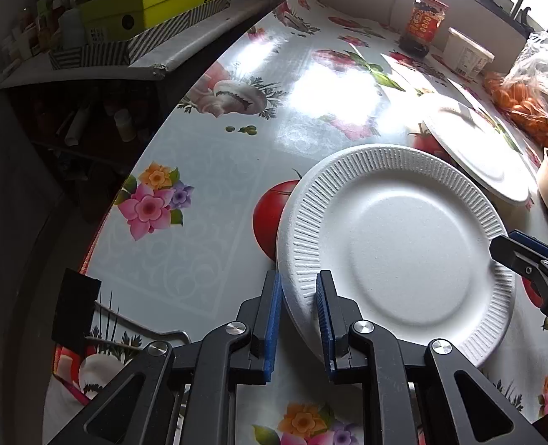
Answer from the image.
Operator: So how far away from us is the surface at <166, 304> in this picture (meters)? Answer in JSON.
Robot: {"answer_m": 0.129}
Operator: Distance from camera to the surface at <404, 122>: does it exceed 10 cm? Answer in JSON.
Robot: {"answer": true}
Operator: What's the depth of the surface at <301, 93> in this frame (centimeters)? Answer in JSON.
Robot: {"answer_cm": 23.1}
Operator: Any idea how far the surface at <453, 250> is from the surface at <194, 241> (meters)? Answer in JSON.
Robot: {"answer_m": 0.176}
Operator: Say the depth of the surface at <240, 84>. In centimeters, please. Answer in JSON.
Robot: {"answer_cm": 22.7}
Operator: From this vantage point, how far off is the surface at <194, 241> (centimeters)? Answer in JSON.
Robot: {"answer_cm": 14.8}
